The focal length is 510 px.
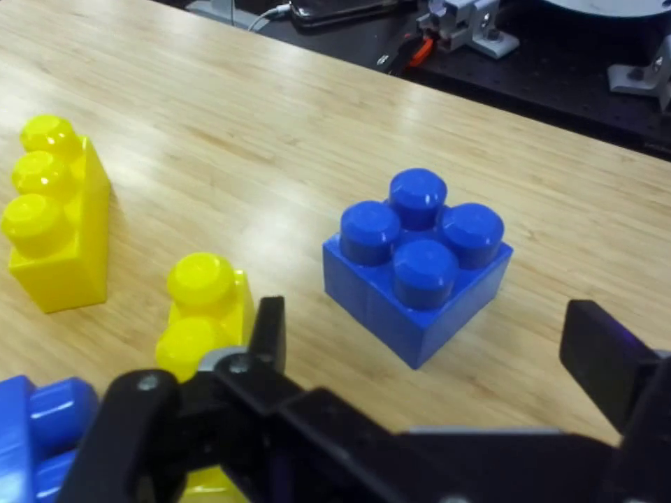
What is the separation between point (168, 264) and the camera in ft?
0.885

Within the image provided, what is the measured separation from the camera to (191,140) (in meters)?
0.337

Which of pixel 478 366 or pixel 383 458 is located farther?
pixel 478 366

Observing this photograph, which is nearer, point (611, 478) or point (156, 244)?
point (611, 478)

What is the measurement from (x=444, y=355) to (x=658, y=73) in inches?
13.85

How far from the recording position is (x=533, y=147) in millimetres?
332

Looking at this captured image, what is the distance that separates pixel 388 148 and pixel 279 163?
0.234 ft

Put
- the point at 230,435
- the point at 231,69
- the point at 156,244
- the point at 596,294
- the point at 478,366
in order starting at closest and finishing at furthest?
the point at 230,435, the point at 478,366, the point at 596,294, the point at 156,244, the point at 231,69

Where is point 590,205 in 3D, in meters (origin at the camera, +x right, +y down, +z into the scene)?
(0.148, -0.027, 0.298)

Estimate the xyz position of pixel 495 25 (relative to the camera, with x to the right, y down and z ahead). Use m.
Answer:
(0.155, -0.220, 0.502)

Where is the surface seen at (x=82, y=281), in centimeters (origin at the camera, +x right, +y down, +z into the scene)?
(-12.0, 1.4, 24.2)

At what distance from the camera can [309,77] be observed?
0.389m

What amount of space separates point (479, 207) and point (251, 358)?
0.137 meters

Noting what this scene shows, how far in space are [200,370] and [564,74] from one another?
45.5cm

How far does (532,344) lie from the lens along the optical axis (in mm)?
239

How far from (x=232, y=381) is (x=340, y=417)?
2.9 cm

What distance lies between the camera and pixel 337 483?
8.1 centimetres

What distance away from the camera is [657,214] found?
0.968 ft

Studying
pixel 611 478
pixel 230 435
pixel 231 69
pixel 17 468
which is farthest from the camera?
pixel 231 69

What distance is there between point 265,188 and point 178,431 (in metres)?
0.213

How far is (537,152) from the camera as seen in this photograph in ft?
1.080

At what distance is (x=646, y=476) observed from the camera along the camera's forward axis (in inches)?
2.94

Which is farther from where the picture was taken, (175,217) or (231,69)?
(231,69)
